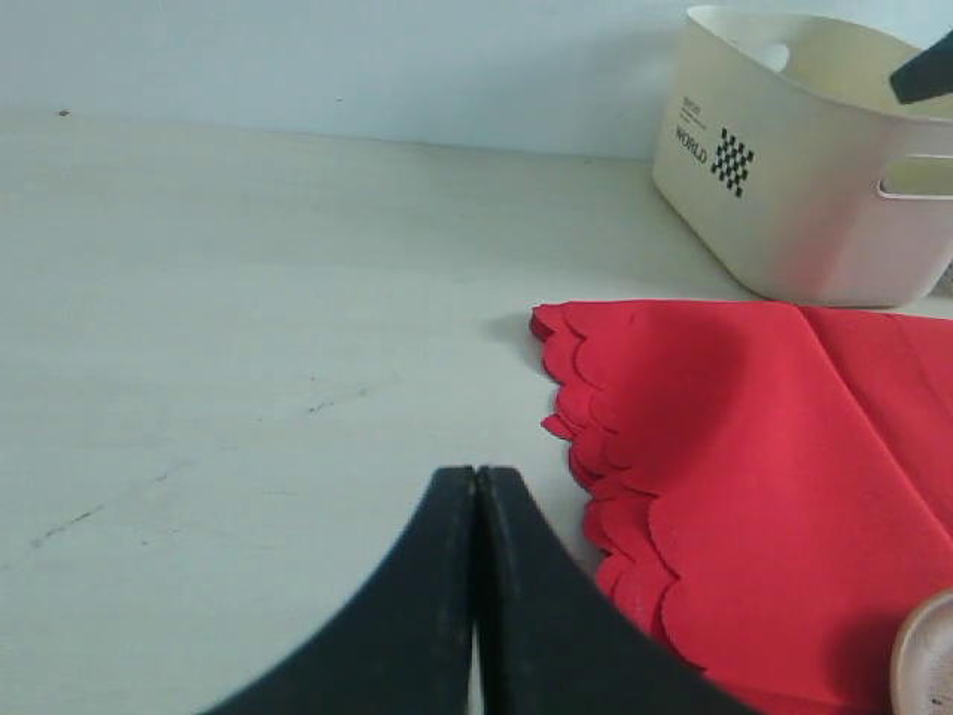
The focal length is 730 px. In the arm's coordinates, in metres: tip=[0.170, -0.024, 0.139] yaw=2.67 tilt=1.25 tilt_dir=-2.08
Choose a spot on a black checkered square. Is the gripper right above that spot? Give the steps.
Black checkered square: at (733, 157)
Going straight down, the gripper lands: below the picture
Offset right in the picture ≈ 0.186 m
Offset up in the picture ≈ 0.388 m
Picture right, in the arm's axes = (cos(yaw), sin(yaw)) = (cos(2.67), sin(2.67)) = (-0.891, 0.454)
Picture up, in the arm's axes = (-sin(yaw), cos(yaw)) = (-0.454, -0.891)
Move = offset right × picture right + offset up × picture up = 0.186 × (-0.891, 0.454) + 0.388 × (-0.454, -0.891) = (-0.342, -0.261) m
Goal = tip + move = (0.170, -0.024) + (-0.342, -0.261) = (-0.172, -0.285) m
Distance to move = √((-0.342)² + (-0.261)²) = 0.430 m
Lined up (within 0.02 m)? 0.430 ≥ 0.02, so no
